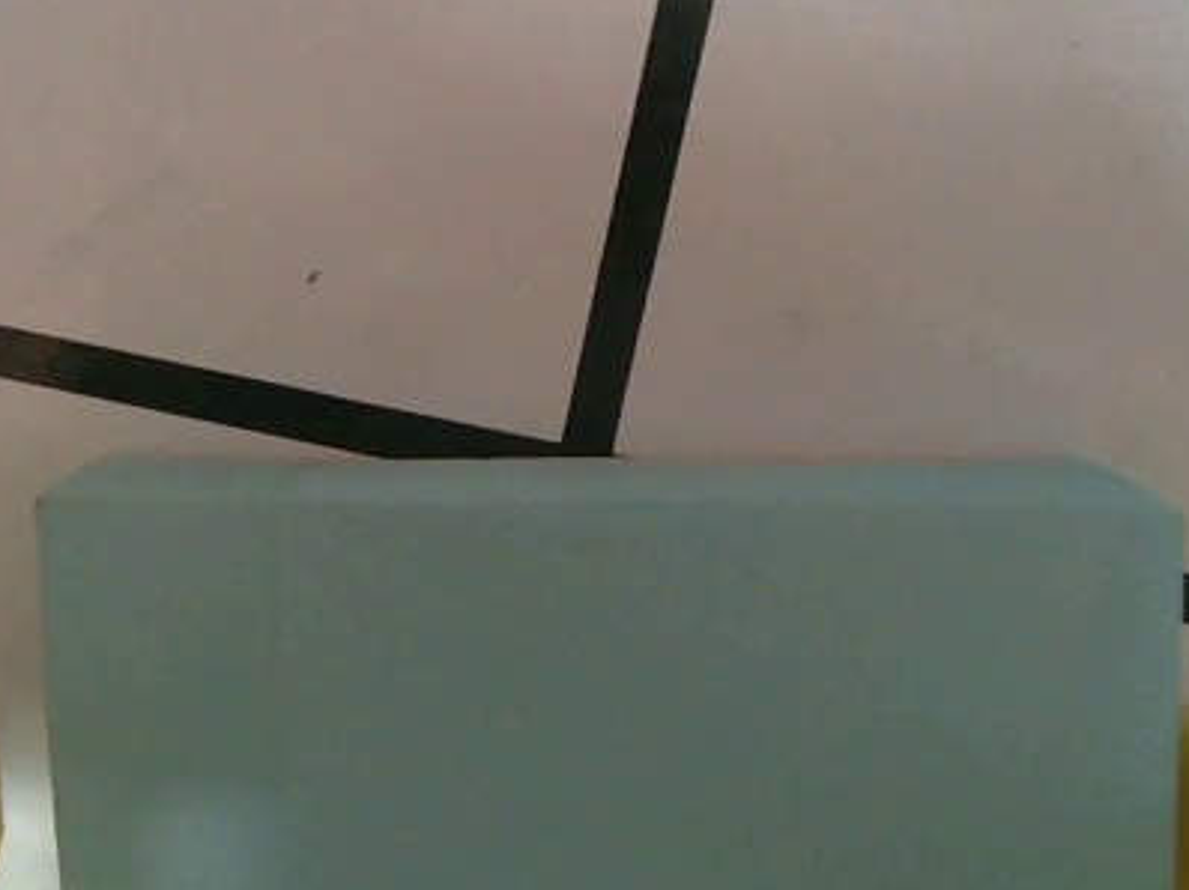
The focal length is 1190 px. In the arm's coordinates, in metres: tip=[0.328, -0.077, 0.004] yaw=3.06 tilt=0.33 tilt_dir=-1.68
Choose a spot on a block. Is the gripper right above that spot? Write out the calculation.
Block: at (613, 742)
Going straight down, the gripper lands at: (549, 759)
Offset right in the image ~ 0.003 m
Offset up in the image ~ 0.010 m
Image right, in the arm's axes = (cos(yaw), sin(yaw)) = (cos(3.06), sin(3.06)) = (-0.997, 0.082)
Image up, in the arm's axes = (-sin(yaw), cos(yaw)) = (-0.082, -0.997)
Move = offset right * image right + offset up * image up = 0.003 * (-0.997, 0.082) + 0.010 * (-0.082, -0.997) = (-0.004, -0.010) m
Goal = tip + move = (0.328, -0.077) + (-0.004, -0.010) = (0.324, -0.087) m
Length of the move = sqrt((-0.004)**2 + (-0.010)**2) = 0.011 m
Lined up (within 0.02 m)? 0.011 < 0.02, so yes
